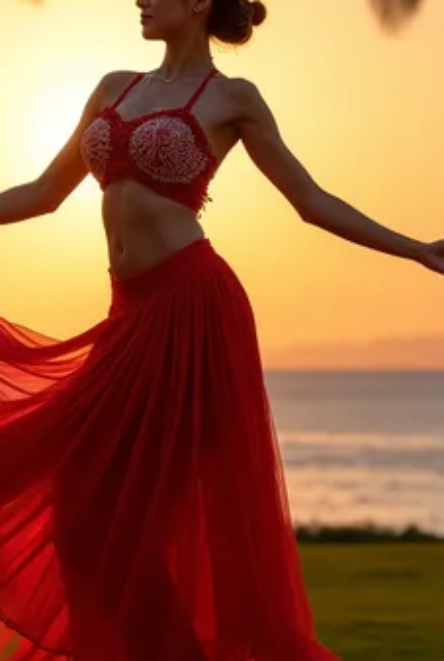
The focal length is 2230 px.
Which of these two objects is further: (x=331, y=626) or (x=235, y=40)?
(x=331, y=626)

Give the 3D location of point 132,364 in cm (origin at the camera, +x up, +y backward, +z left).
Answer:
(-7, -465, 19)

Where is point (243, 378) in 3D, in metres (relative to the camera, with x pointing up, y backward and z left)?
(-0.10, -4.65, -0.04)

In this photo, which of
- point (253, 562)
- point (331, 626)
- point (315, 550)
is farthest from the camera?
point (315, 550)

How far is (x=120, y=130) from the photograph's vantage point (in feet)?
15.2

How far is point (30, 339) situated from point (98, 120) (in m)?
0.58

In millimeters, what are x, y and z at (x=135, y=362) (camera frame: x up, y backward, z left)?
(-67, -4642, 179)

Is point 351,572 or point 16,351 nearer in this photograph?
point 16,351

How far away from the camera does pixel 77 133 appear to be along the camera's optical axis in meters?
4.87

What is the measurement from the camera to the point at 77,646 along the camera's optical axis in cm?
461

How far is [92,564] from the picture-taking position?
4.60 m

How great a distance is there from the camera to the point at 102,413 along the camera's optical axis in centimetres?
464

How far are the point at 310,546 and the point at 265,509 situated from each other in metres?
14.1

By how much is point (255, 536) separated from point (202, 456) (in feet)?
0.64

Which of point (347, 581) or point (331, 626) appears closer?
point (331, 626)

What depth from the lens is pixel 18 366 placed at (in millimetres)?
4914

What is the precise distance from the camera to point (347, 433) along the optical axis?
4961cm

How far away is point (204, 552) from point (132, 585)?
7.4 inches

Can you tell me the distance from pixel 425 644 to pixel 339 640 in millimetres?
438

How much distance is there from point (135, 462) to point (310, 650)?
1.77 ft

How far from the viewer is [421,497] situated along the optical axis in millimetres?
38830

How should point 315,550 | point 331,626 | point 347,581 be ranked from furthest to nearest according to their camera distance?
point 315,550 > point 347,581 > point 331,626

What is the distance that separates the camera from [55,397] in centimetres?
471
